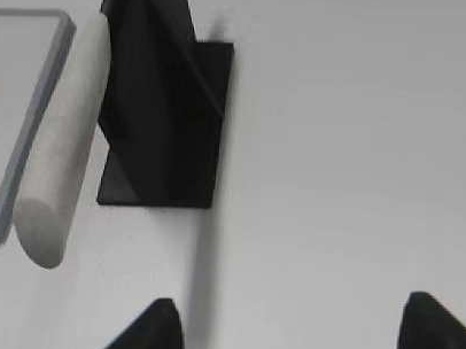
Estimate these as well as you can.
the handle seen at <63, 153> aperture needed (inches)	0.9
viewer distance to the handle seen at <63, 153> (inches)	9.1
